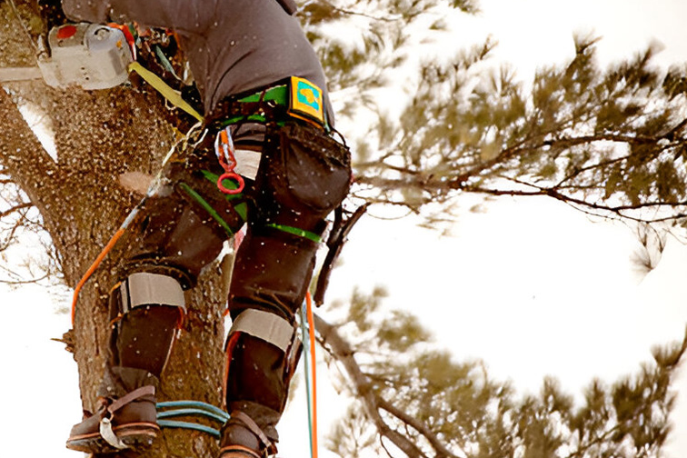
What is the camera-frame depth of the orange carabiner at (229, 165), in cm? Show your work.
Edges: (218, 132), (236, 194)
Actual size across the view ≈ 20.1 cm
Size in pixels = √((236 - 218)² + (194 - 132)²) = 65 px
Focal length ≈ 2590 px
Distance = focal length × actual size / size in pixels = 2590 × 20.1 / 65 = 800.9 cm
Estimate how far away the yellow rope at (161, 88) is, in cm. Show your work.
Edges: (132, 62), (203, 121)
Actual size across the view ≈ 30.8 cm
Size in pixels = √((203 - 132)² + (121 - 62)²) = 92 px
Distance = focal length × actual size / size in pixels = 2590 × 30.8 / 92 = 867.1 cm
